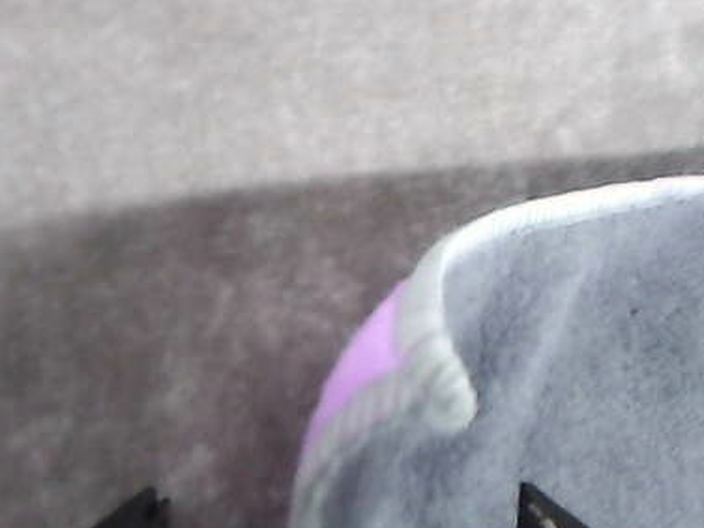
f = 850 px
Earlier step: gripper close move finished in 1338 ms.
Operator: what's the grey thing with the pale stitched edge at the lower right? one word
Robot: cloth
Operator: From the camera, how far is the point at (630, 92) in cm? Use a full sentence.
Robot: Judging by eye, the point at (630, 92) is 20.8 cm from the camera.
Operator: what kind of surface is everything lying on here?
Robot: soft brownish-grey fabric
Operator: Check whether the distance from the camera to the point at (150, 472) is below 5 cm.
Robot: Nope.
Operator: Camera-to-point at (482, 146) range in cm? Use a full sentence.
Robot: The point at (482, 146) has a depth from the camera of 17.8 cm.
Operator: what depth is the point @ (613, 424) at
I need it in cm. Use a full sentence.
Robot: The estimated depth of the point @ (613, 424) from the camera is 18.7 cm.
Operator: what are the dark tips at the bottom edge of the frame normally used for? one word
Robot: gripping
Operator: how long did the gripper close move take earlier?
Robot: The gripper close move took 1338 ms.
